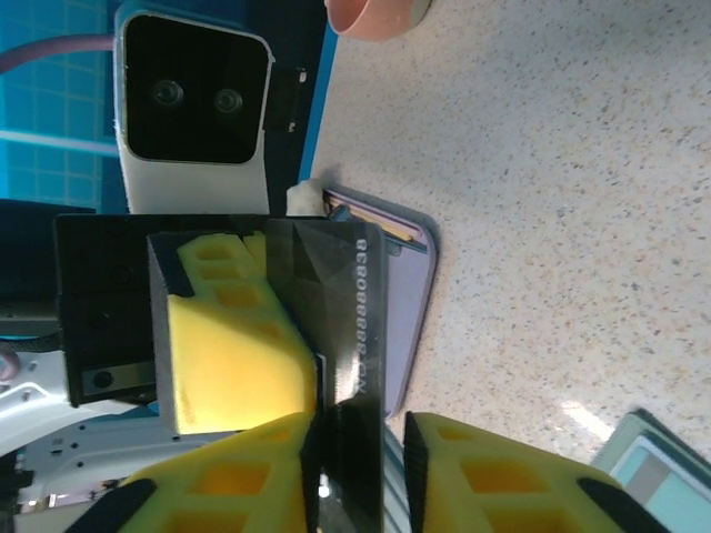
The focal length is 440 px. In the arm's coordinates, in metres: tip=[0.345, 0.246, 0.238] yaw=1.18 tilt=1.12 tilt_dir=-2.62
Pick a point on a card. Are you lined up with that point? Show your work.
Card: at (339, 300)
Where the gripper would land if lowered vertically: right of the picture
Offset right in the picture ≈ 0.012 m, after correcting for the viewing angle (in raw pixels, the point is left of the landing spot)
Offset up in the picture ≈ 0.028 m
Picture right, in the arm's axes = (cos(yaw), sin(yaw)) = (cos(1.18), sin(1.18)) = (0.381, 0.925)
Picture up, in the arm's axes = (-sin(yaw), cos(yaw)) = (-0.925, 0.381)
Move = offset right × picture right + offset up × picture up = 0.012 × (0.381, 0.925) + 0.028 × (-0.925, 0.381) = (-0.021, 0.022) m
New position = tip + move = (0.345, 0.246) + (-0.021, 0.022) = (0.324, 0.268) m
Length of the move = √((-0.021)² + 0.022²) = 0.030 m
Lined up (within 0.02 m)? 0.030 ≥ 0.02, so no
